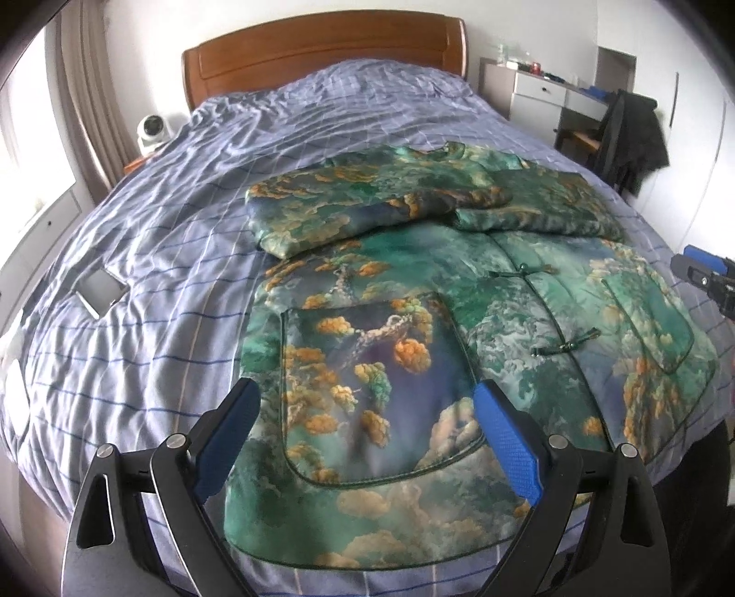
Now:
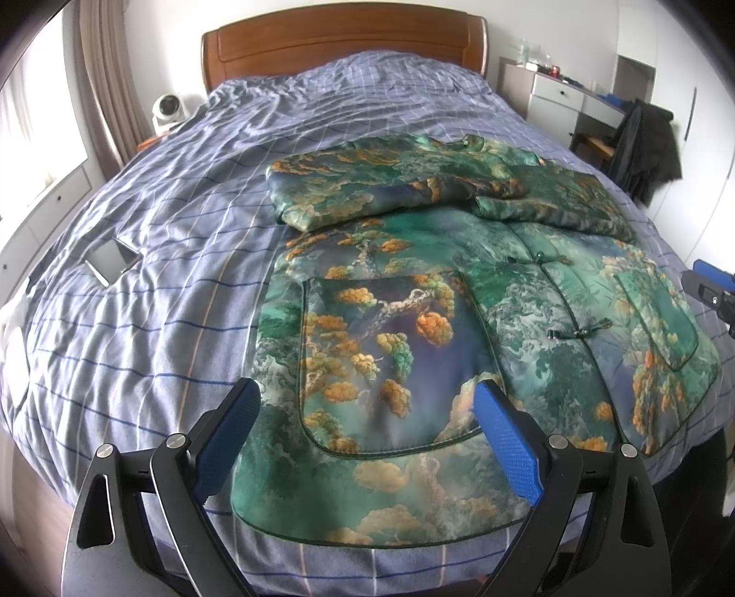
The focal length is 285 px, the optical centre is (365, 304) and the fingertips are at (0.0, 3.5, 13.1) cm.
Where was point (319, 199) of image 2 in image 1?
[295, 225]
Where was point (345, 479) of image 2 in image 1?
[329, 507]
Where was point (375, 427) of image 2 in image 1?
[356, 457]
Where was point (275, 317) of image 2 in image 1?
[256, 351]
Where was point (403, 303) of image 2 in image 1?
[380, 330]
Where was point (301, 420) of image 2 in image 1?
[284, 453]
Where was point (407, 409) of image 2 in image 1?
[386, 439]
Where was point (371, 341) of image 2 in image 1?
[349, 372]
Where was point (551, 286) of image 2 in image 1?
[536, 299]
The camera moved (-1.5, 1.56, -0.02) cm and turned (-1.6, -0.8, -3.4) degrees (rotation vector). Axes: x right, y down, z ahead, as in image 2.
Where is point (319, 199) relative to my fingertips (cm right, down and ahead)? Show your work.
In image 1: (295, 225)
Lens distortion: small
Without the rotation = (295, 225) rotated by (1.6, 0.8, 3.4) degrees = (304, 213)
Shift in x = 304 − 319 = -15 px
Pixels from centre = 304 − 365 = -61 px
Depth = (focal length × move right − pixels from centre × move ahead) / shift = (285 × (-1.5) − (-61) × (-0.02)) / (-15) = (-427.5 − 1.22) / (-15) = -428.72 / (-15) = 28.6 cm
Right of the camera ≈ -4.9 cm
Down from the camera ≈ -11.2 cm
From the fingertips = (right, down, depth) − fingertips = (-4.9, -11.2, 28.6) − (0.0, 3.5, 13.1) = (-4.9, -14.7, 15.5) cm
Is that point where the fingertips would close? no
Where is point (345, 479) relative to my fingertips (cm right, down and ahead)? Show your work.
In image 1: (329, 507)
Lens distortion: too large to triangulate
Depth by eye ≈ 14.1 cm
Right of the camera ≈ -1.2 cm
Down from the camera ≈ 10.0 cm
From the fingertips = (right, down, depth) − fingertips = (-1.2, 10.0, 14.1) − (0.0, 3.5, 13.1) = (-1.2, 6.5, 1.0) cm
Is that point where the fingertips would close? no
